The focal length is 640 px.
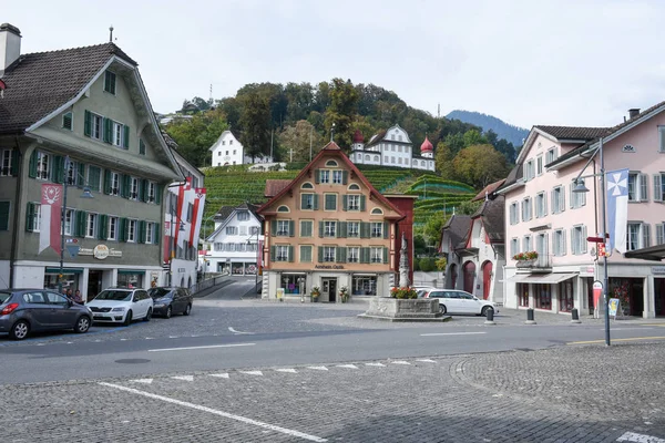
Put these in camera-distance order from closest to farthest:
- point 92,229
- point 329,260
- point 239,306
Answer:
point 92,229, point 239,306, point 329,260

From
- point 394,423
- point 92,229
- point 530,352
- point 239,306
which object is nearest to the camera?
point 394,423

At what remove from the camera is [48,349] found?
16.0m

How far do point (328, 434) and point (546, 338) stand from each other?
15.7 meters

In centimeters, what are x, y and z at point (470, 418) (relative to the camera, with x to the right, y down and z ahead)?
(189, 269, 873)

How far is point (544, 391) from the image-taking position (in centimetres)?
1087

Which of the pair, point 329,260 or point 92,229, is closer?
point 92,229

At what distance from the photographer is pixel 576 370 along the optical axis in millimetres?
13453

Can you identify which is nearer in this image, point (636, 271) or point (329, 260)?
point (636, 271)

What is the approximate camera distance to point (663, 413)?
360 inches

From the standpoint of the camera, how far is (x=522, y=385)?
1142 centimetres

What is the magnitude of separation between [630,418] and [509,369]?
15.4 ft

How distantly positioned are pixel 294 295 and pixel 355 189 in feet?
33.7

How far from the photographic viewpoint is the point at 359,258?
53344mm

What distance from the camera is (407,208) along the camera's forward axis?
6225 cm

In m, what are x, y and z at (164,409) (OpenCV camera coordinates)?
(-2.32, 2.59, 8.81)

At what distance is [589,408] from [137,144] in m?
32.9

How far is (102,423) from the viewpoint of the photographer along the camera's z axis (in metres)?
7.88

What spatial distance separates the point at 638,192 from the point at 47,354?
3292 centimetres

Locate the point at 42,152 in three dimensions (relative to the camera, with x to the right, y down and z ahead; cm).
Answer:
(-1367, -327, 3009)

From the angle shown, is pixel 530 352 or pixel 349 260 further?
pixel 349 260

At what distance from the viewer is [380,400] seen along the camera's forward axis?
9891mm

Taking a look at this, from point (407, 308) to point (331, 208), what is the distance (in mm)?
26335
